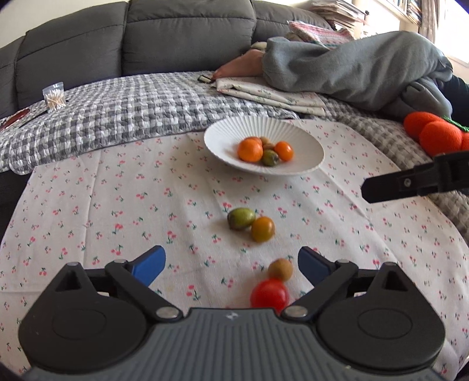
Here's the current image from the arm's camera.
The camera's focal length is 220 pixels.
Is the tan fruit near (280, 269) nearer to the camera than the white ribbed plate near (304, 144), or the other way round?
tan fruit

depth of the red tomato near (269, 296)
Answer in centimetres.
18.6

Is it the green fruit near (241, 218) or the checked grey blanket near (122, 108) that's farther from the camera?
checked grey blanket

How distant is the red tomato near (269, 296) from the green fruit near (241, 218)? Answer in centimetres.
10.7

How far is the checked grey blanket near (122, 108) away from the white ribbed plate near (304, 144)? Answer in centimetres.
40.9

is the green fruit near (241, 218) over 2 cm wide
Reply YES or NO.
YES.

